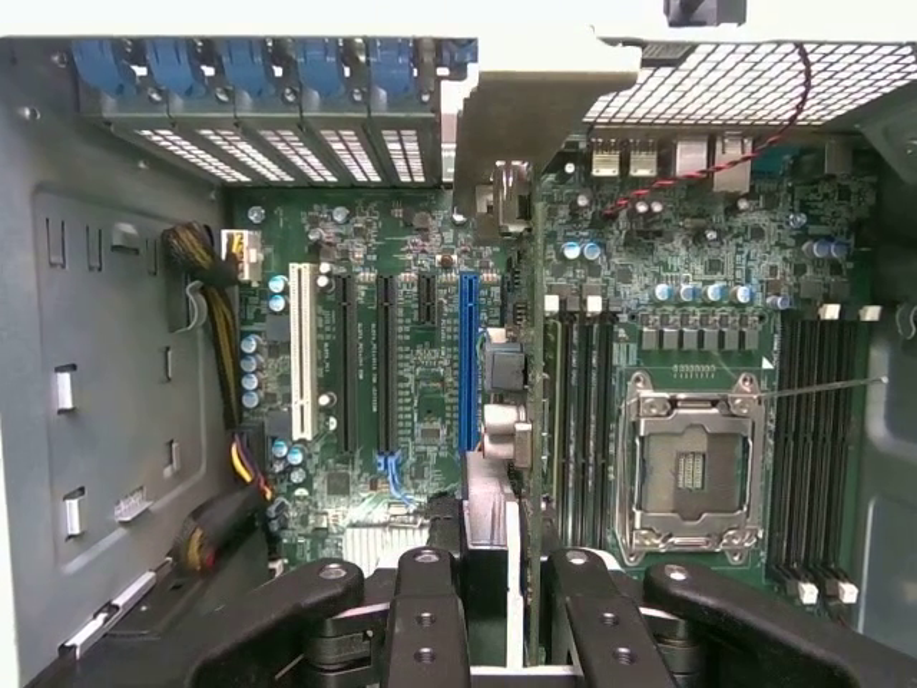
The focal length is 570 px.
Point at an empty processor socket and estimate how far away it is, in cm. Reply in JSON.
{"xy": [691, 465], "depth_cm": 28.9}
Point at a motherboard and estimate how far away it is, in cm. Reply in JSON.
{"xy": [718, 258], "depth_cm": 28.3}
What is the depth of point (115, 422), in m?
0.19
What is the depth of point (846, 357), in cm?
28.5
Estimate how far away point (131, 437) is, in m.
0.20
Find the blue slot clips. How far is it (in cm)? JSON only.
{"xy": [228, 63], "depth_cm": 15.5}
